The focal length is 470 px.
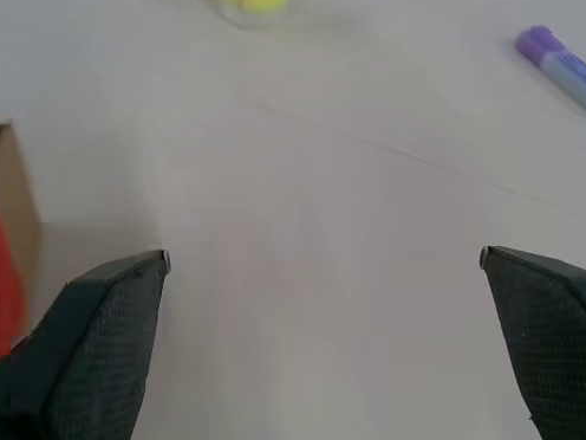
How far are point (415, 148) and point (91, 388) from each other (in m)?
0.24

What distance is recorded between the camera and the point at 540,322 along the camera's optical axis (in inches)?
3.10

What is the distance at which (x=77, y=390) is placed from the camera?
6.1cm

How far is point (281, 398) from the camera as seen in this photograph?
0.517 ft

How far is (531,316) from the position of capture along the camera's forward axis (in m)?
0.08

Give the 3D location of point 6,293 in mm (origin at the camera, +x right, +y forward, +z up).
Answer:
(-94, 154, -24)

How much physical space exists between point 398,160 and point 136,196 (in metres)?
0.14

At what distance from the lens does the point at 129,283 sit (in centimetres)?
8.1

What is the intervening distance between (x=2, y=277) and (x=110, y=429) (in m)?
0.11

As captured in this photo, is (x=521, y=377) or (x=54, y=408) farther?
(x=521, y=377)

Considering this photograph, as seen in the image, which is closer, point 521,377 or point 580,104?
point 521,377

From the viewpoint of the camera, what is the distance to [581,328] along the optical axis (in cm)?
6.8

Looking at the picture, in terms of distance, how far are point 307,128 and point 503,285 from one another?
0.650 ft

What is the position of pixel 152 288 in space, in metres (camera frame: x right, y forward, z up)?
(-0.029, 0.097, -0.014)

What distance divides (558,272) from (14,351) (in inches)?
3.26

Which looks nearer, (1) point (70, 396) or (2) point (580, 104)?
(1) point (70, 396)

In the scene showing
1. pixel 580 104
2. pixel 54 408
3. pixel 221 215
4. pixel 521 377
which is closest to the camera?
pixel 54 408

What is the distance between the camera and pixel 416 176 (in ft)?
0.83

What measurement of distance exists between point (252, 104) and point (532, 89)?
0.20m

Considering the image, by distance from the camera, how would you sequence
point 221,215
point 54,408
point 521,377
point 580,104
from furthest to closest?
point 580,104 → point 221,215 → point 521,377 → point 54,408

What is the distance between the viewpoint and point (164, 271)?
4.22 inches

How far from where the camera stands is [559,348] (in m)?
0.07

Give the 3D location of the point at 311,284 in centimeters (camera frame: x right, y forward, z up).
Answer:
(0.8, 19.6, -2.7)
